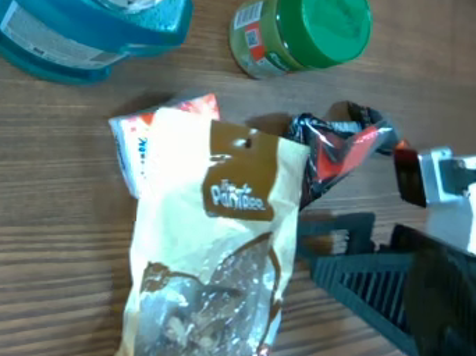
Q: Fill the blank with left or right so the sentence is correct for the camera view: 'The gripper is not to the ___ of the green-lidded jar.'
A: right
Q: If a radar at the camera scanned the scene, which of the green-lidded jar or the blue bottle at (89, 10) would give the shorter echo delay?
A: the blue bottle
Q: Sweeping a sheet leftward across the whole view, which ends up covered last: the blue bottle at (89, 10) or the green-lidded jar?
A: the blue bottle
Q: If the gripper always grabs whichever remaining object is closest to the camera, would it grab the green-lidded jar later than the blue bottle at (89, 10)?
A: yes
